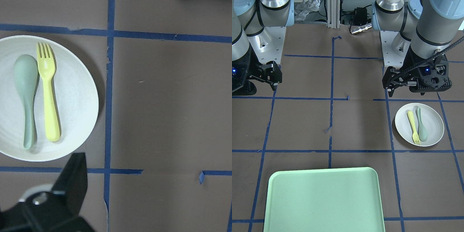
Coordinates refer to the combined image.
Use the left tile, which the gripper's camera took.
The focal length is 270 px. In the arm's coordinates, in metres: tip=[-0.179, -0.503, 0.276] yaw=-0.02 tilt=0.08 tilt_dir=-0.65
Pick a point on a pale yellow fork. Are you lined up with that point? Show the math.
Pale yellow fork: at (48, 94)
Where the gripper would land: (147, 75)
Gap right in the image ≈ -0.154 m
Gap up in the image ≈ -0.025 m
Image right, in the arm's axes = (cos(yaw), sin(yaw)) = (cos(-0.02), sin(-0.02)) = (1.000, -0.020)
Image up, in the arm's axes = (-sin(yaw), cos(yaw)) = (0.020, 1.000)
Move = gap right × image right + gap up × image up = -0.154 × (1.000, -0.020) + (-0.025) × (0.020, 1.000) = (-0.154, -0.022) m
Goal = tip + move = (-0.179, -0.503) + (-0.154, -0.022) = (-0.333, -0.525) m
Distance to move = √((-0.154)² + (-0.022)²) = 0.156 m
Lined up (within 0.02 m)? 0.156 ≥ 0.02, so no
